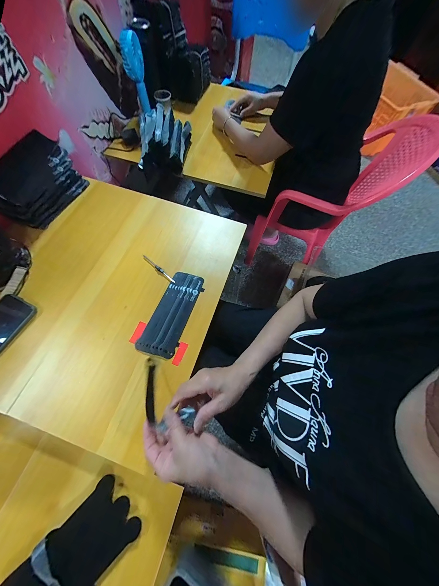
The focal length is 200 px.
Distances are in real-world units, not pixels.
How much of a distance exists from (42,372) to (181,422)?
1.034 feet

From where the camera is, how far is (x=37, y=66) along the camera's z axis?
48.6 centimetres

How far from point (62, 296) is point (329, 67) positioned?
0.769 meters

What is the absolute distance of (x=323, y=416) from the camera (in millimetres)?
241

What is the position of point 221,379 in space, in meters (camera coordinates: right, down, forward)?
(0.003, 0.146, 0.334)

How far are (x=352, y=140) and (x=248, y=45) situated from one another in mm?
1081

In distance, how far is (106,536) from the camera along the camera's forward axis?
341 millimetres

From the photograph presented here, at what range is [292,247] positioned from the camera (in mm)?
1229

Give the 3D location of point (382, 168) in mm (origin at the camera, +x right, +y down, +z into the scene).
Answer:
(636, -485, 772)

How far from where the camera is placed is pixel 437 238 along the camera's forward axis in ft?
4.503

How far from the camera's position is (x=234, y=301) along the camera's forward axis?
3.558 feet

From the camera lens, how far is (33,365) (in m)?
0.408

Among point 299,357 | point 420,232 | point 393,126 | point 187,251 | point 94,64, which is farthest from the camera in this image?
point 420,232

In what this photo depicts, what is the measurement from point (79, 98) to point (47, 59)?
0.105m

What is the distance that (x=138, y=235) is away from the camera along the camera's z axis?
544 mm

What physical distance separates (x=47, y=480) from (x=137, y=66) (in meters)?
1.119

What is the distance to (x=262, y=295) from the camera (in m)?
1.108

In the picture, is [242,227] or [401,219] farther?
[401,219]

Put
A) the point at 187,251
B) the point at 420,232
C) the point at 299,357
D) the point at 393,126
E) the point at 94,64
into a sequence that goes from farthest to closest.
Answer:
the point at 420,232 → the point at 393,126 → the point at 94,64 → the point at 187,251 → the point at 299,357

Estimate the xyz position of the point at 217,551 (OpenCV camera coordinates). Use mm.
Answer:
(-6, 743, 570)

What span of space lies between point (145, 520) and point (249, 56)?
2133 mm

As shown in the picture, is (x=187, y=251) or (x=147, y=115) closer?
(x=187, y=251)

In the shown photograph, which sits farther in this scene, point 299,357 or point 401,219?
point 401,219
